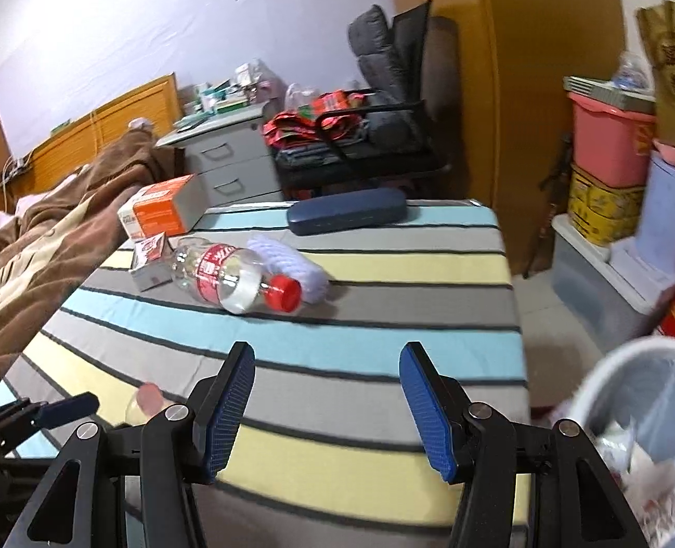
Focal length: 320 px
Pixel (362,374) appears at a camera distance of 220mm.
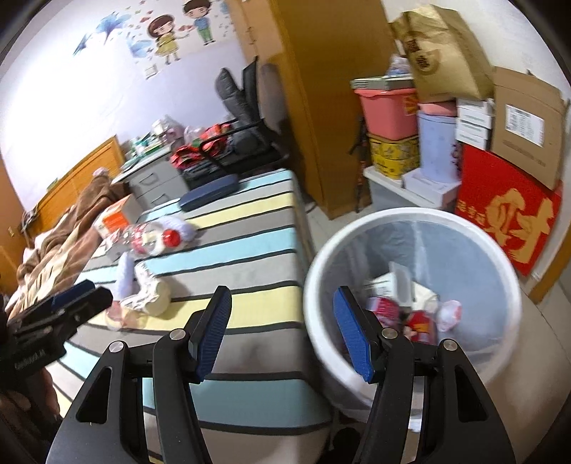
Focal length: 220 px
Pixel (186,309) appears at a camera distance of 242mm.
